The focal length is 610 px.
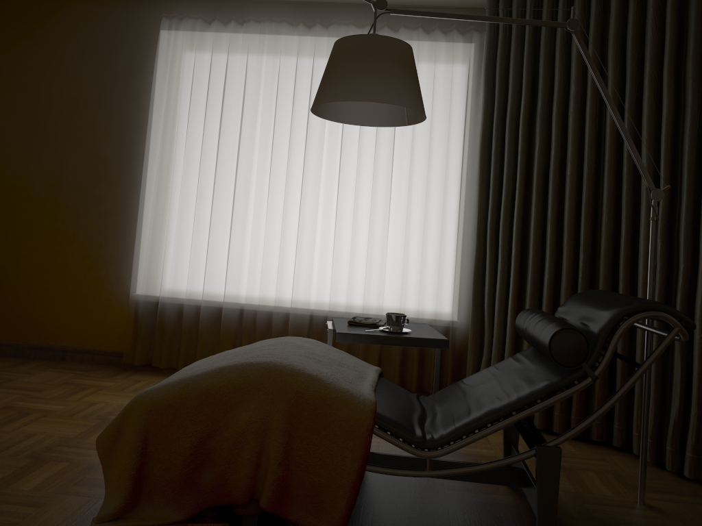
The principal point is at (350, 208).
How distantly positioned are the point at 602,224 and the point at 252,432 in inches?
81.1

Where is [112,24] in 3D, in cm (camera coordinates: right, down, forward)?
(-161, -124, 409)

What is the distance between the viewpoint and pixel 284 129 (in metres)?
3.86

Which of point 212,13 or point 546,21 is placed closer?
point 546,21

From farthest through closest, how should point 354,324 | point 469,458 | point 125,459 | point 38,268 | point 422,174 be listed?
point 38,268 > point 422,174 > point 354,324 > point 469,458 > point 125,459

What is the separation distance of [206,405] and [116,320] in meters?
2.30

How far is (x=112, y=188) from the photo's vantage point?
13.2ft

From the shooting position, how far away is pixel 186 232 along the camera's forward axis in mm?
3877

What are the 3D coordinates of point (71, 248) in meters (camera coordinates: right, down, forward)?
(-1.85, 0.26, 4.01)

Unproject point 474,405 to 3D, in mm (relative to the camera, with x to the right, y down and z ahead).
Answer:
(413, 656, 2020)

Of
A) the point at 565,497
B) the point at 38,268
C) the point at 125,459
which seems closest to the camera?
the point at 125,459

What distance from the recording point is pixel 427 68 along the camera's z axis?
382 cm

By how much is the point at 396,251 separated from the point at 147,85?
1.98 metres

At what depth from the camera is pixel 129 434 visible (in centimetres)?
192

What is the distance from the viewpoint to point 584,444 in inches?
118

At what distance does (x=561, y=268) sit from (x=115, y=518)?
7.82ft

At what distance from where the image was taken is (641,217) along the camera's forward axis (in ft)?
9.56

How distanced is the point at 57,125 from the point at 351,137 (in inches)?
78.5

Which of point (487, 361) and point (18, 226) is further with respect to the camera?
point (18, 226)

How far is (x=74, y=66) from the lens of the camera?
4090 mm

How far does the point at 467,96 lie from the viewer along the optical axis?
148 inches

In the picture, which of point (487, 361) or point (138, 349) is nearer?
point (487, 361)

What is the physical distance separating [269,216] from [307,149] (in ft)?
1.60
